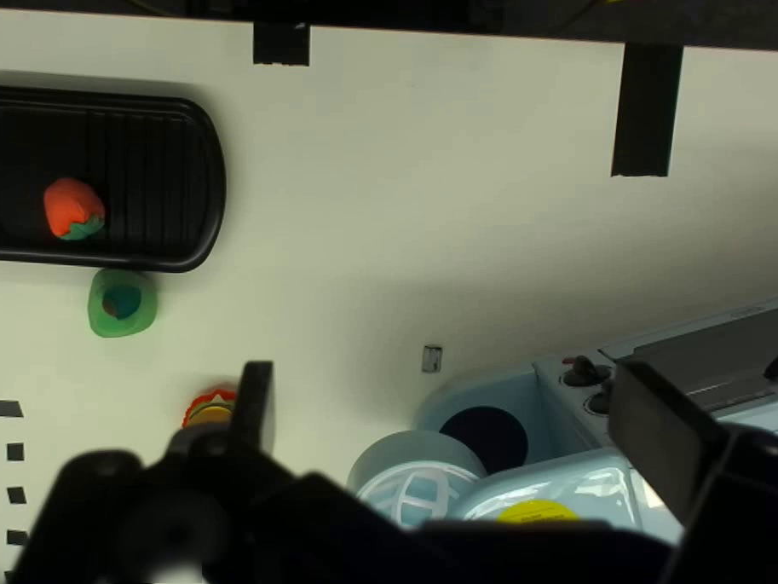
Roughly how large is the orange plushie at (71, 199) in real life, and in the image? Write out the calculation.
Real size: about 5.6 cm
Edge pixels: (66, 177), (82, 238)
Size in pixels = sqrt((82 - 66)^2 + (238 - 177)^2) = 63 px
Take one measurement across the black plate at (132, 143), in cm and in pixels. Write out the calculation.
Real size: about 15.3 cm
Edge pixels: (74, 264), (87, 92)
Size in pixels = sqrt((87 - 74)^2 + (264 - 92)^2) = 172 px
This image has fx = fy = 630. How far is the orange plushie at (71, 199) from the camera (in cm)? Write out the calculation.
Depth = focal length * real size / size in pixels = 630 * 5.6 / 63 = 56.0 cm
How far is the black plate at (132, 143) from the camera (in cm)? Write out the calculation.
Depth = focal length * real size / size in pixels = 630 * 15.3 / 172 = 56.0 cm
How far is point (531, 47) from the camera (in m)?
0.538
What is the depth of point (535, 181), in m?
0.564
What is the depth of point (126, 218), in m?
0.582
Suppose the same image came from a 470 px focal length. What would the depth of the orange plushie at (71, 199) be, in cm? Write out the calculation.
Depth = focal length * real size / size in pixels = 470 * 5.6 / 63 = 41.8 cm
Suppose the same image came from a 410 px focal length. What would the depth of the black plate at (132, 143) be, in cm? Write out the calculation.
Depth = focal length * real size / size in pixels = 410 * 15.3 / 172 = 36.5 cm
